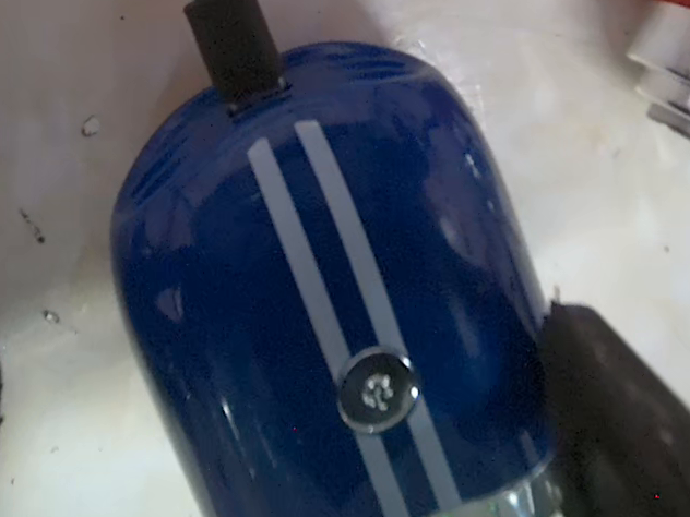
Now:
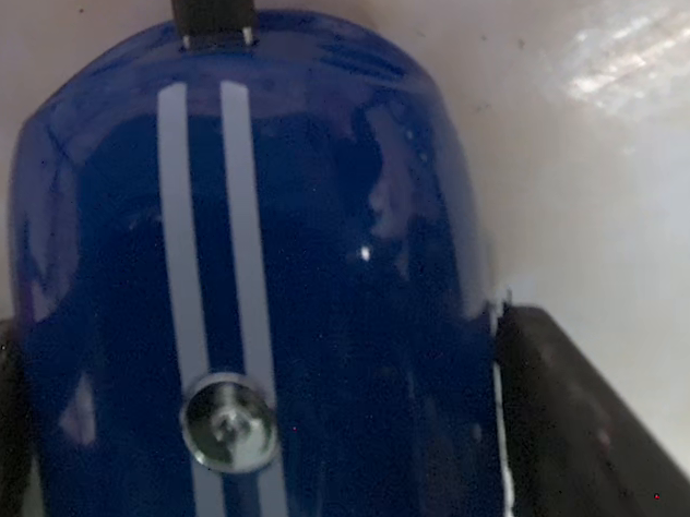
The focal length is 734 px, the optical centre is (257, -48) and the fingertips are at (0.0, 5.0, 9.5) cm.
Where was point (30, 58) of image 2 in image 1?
[59, 55]
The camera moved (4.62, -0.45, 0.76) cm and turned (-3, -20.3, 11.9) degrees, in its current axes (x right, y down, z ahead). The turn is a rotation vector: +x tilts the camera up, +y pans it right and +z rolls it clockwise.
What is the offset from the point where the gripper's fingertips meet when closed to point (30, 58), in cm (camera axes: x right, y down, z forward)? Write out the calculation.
Match in image 1: (59, 55)
Lens distortion: small
With the camera's turn undone = (59, 55) rotated by (3, 20.3, -11.9) degrees = (343, 24)
Shift in x = 343 - 30 = 313 px
Pixels from centre = 343 - 257 = 86 px
Depth = (focal length * move right - pixels from centre * move ahead) / shift = (734 * 4.62 - 86 * 0.76) / 313 = (3391.08 - 65.36) / 313 = 3325.72 / 313 = 10.6 cm
Right of the camera = (x - centre x) * depth / focal length = (30 - 257) * 10.6 / 734 = -3.3 cm
Down from the camera = (y - centre y) * depth / focal length = (58 - (-48)) * 10.6 / 734 = 1.5 cm
From the fingertips = (right, down, depth) - fingertips = (-3.3, 1.5, 10.6) - (0.0, 5.0, 9.5) = (-3.3, -3.5, 1.1) cm
Is that point where the fingertips would close? no
